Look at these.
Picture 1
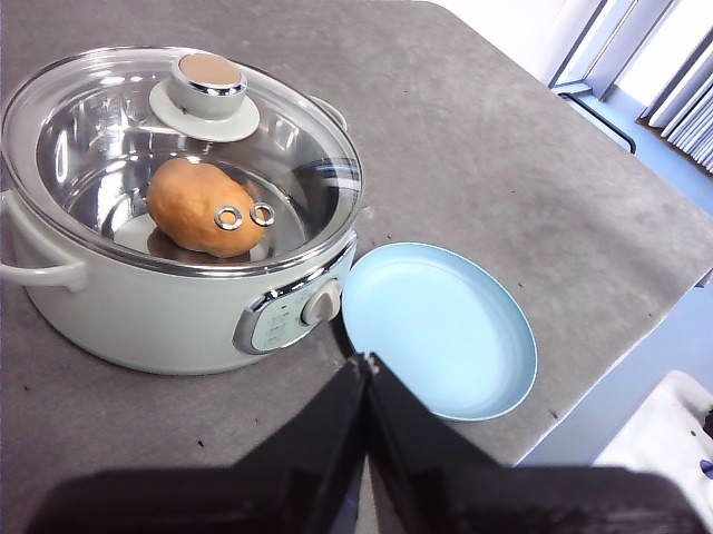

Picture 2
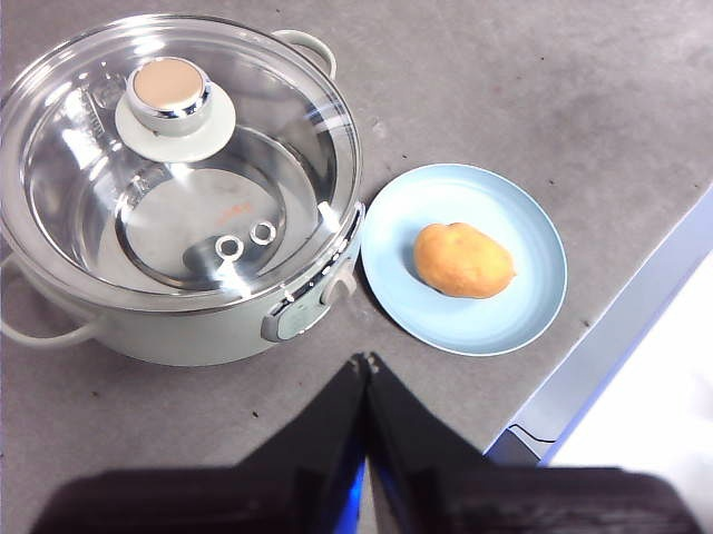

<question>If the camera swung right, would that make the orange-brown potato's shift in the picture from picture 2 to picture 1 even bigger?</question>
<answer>yes</answer>
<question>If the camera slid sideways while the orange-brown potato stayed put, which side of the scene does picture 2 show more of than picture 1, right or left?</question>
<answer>left</answer>
